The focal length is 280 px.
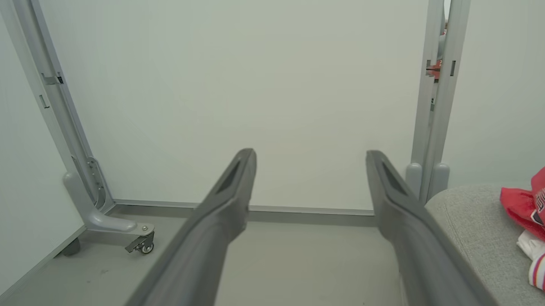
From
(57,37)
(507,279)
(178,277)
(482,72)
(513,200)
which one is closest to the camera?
(178,277)

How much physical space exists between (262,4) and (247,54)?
11.5cm

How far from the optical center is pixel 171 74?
0.709 meters

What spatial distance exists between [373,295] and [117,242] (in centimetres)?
72.0

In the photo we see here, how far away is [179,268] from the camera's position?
68 mm

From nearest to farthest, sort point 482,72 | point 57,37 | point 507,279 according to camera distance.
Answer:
point 507,279 < point 482,72 < point 57,37

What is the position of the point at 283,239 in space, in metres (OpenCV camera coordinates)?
(0.033, 0.248, 0.807)

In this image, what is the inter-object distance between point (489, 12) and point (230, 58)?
22.23 inches

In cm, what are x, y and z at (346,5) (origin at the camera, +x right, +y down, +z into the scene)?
(15.5, -31.1, 54.9)

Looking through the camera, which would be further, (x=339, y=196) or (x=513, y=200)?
(x=339, y=196)

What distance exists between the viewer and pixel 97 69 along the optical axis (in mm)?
747

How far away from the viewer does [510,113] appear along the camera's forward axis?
0.559 m

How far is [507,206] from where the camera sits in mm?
304

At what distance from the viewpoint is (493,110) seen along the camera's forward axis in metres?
0.566

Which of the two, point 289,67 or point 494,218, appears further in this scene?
point 289,67

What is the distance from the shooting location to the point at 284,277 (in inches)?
27.35

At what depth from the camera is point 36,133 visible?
0.696 metres

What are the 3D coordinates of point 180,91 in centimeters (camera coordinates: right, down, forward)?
(-23.3, -15.9, 72.4)

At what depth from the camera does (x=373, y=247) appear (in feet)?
2.415

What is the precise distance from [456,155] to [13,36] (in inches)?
41.74

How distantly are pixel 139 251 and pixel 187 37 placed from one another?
0.597 metres

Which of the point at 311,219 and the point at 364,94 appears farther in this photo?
the point at 311,219

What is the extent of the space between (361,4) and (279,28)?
18.3 centimetres
